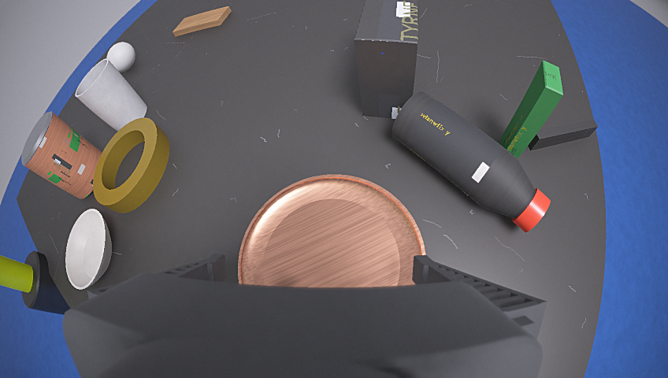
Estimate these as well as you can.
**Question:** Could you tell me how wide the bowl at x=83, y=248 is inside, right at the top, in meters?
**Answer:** ~0.086 m

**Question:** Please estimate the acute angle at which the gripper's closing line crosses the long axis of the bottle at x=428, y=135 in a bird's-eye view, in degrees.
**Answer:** ~47 deg

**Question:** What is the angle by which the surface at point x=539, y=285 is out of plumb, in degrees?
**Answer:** ~90 deg

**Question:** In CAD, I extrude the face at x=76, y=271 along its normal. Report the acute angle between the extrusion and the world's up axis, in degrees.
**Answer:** ~53 deg

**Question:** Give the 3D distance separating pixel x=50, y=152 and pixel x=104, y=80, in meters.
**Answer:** ~0.105 m

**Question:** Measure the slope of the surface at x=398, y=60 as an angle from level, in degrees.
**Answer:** ~90 deg

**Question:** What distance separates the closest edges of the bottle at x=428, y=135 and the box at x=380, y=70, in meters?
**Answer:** ~0.006 m

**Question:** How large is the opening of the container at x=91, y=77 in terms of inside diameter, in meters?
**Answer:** ~0.057 m

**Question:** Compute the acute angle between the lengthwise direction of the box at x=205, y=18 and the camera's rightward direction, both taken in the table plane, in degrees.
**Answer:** ~10 deg

